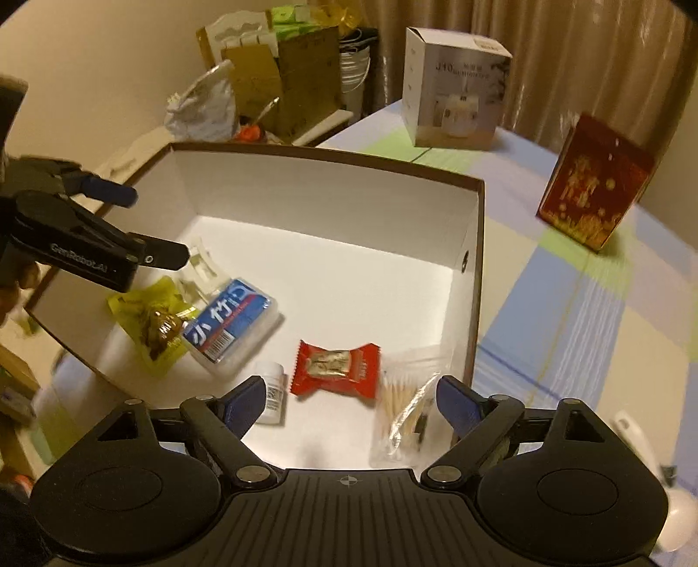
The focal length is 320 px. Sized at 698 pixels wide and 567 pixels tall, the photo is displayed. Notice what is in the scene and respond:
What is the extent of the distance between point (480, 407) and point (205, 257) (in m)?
0.30

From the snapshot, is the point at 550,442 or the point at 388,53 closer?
the point at 550,442

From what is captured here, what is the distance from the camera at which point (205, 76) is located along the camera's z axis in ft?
2.53

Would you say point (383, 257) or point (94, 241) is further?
point (383, 257)

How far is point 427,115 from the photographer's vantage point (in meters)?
0.42

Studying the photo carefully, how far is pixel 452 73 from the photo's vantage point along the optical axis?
1.166 ft

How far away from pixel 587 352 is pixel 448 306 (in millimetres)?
167

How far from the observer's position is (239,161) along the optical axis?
0.992 feet

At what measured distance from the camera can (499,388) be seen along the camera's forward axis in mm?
262

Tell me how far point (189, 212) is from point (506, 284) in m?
0.40

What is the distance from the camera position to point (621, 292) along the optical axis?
312 millimetres

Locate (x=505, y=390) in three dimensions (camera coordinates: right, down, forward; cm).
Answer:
(14.2, 7.9, 26.1)

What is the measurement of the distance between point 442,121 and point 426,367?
1.266ft

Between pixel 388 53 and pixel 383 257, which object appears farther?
pixel 388 53

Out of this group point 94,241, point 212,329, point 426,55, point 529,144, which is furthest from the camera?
point 529,144

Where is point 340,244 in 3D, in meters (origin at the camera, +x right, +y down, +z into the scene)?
(-0.007, -0.063, 0.356)

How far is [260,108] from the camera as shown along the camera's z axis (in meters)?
0.98

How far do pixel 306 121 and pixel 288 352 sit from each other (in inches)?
43.52

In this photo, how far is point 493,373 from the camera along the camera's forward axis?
0.27m

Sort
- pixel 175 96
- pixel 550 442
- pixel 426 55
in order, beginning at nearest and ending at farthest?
1. pixel 550 442
2. pixel 426 55
3. pixel 175 96

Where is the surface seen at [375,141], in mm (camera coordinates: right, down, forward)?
(47, -258, 480)

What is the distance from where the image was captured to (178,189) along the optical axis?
34.6 cm

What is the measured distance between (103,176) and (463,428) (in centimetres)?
155.0
